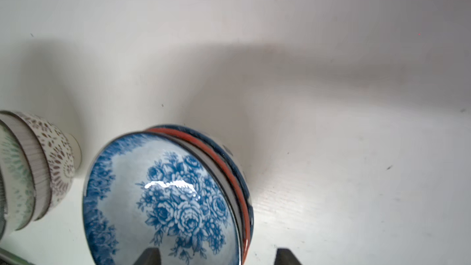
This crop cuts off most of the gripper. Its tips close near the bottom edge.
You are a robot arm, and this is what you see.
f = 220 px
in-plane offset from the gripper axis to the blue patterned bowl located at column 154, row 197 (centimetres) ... 4.7 left, 3.5 down
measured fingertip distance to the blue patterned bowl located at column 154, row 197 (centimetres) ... 9.6
